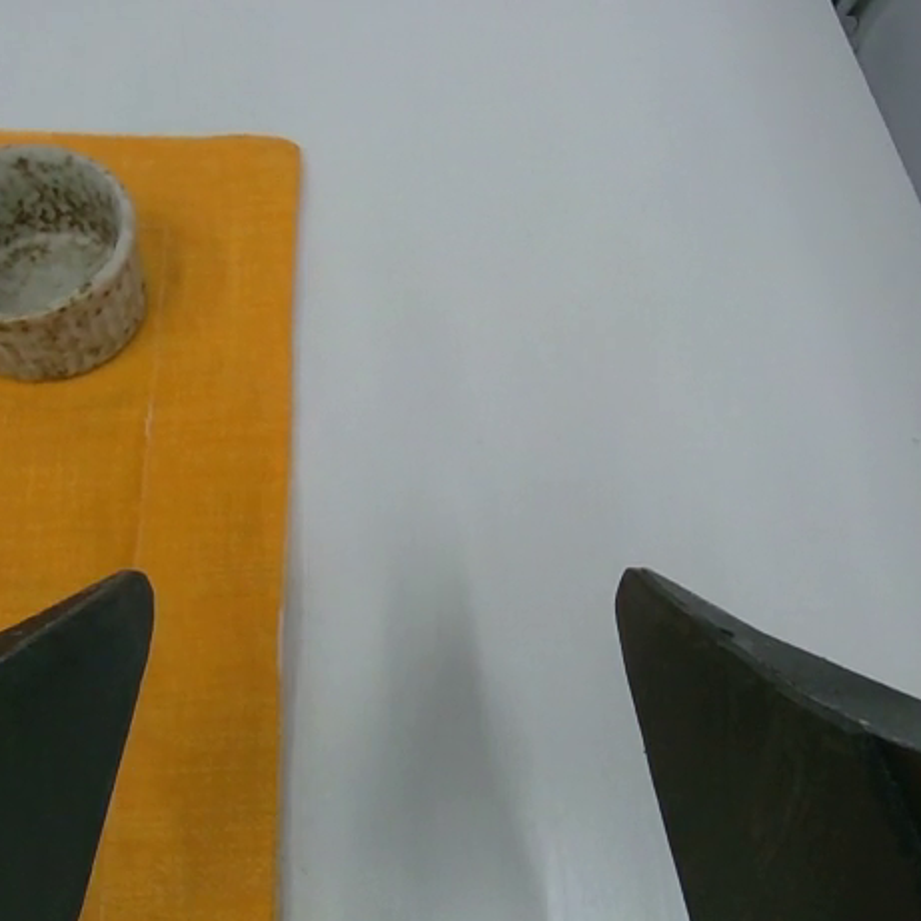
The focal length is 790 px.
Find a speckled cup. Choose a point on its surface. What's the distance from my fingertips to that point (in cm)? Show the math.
Where the fingertips would meet: at (383, 592), depth ≈ 14.9 cm
Speckled cup: at (14, 240), depth ≈ 27.6 cm
Forward = object depth − fingertip depth = 27.6 − 14.9 = 12.7 cm
Right of the fingertips ≈ -13.4 cm
Down from the fingertips ≈ -10.7 cm
Distance = √(forward² + right² + down²) = √(12.7² + (-13.4)² + (-10.7)²) = 21.3 cm
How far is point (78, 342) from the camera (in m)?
0.25
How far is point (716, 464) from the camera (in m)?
0.27
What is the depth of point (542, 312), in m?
0.29
